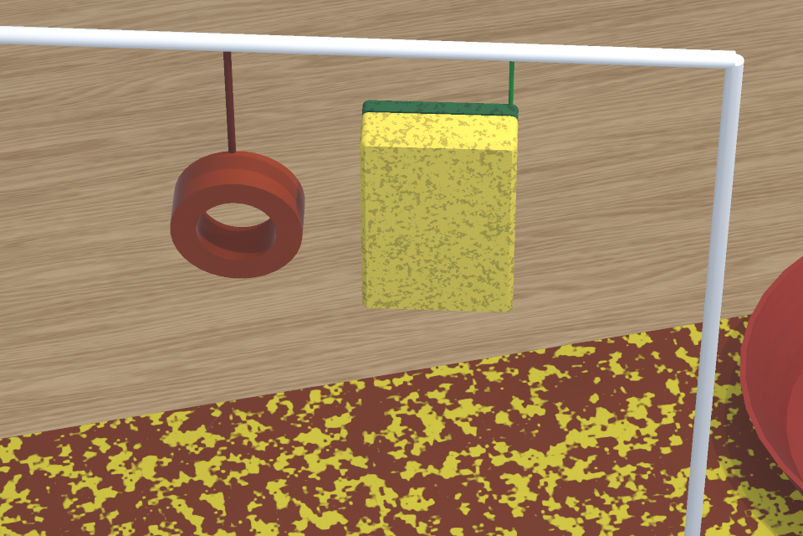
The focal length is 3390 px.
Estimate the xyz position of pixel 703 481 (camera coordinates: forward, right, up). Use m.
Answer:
(1.467, 0.131, -0.093)

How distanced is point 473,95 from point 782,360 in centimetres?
145.2

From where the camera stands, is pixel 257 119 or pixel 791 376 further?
pixel 257 119

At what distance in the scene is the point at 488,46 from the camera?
129.7cm

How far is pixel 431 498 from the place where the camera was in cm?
172.4

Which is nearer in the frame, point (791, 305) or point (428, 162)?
point (428, 162)

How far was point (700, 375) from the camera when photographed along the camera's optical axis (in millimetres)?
1419

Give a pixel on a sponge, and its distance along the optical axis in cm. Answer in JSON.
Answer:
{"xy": [438, 205], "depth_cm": 132.6}

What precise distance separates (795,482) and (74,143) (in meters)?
1.575

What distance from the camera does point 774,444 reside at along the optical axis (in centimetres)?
170.7

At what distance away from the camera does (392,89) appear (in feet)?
10.505

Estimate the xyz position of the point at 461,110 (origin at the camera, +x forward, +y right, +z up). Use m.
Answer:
(1.316, 0.023, 0.061)

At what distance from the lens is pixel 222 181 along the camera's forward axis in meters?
1.333

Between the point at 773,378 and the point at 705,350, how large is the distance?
0.353m

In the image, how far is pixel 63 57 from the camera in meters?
3.235

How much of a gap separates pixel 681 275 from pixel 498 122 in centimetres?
173.1

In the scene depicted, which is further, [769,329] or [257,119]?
[257,119]

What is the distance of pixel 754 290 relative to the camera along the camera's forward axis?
9.888 ft
